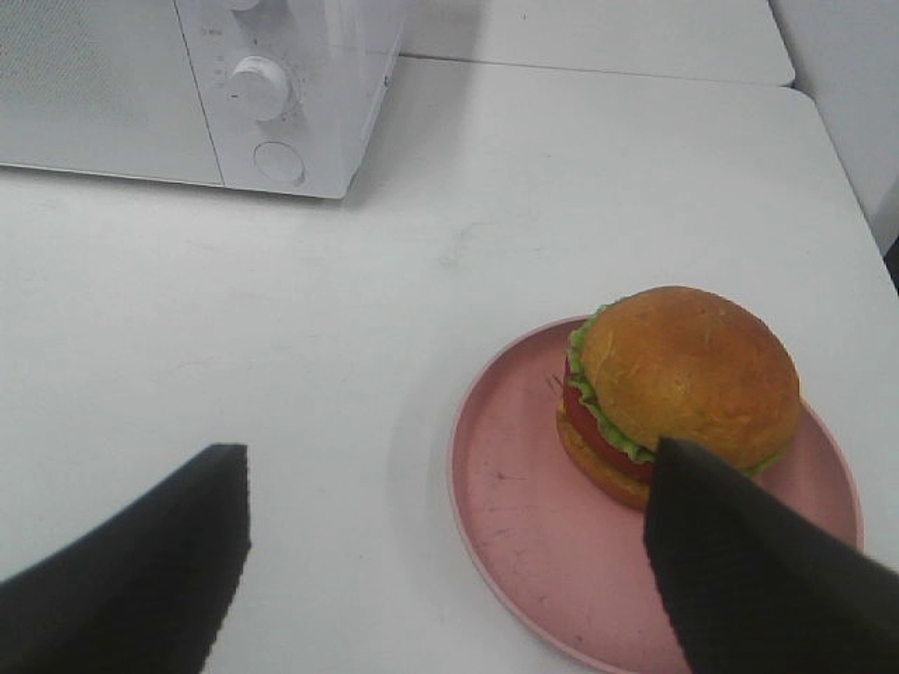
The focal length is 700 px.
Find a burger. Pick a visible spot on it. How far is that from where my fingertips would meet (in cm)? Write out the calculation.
Where the fingertips would meet: pixel (451, 492), depth ≈ 12.0 cm
Burger: pixel (680, 388), depth ≈ 32.3 cm
Forward = object depth − fingertip depth = 32.3 − 12.0 = 20.3 cm
Right of the fingertips ≈ 10.6 cm
Down from the fingertips ≈ 0.4 cm
Straight-line distance = √(forward² + right² + down²) = √(20.3² + 10.6² + 0.4²) = 22.9 cm
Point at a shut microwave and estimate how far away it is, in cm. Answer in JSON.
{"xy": [283, 127], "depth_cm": 48.3}
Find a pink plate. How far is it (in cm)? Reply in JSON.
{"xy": [520, 520], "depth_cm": 37.6}
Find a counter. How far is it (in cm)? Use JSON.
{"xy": [283, 353], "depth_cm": 45.1}
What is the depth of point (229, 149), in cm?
50.4
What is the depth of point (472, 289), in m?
0.492
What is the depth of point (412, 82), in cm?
66.5
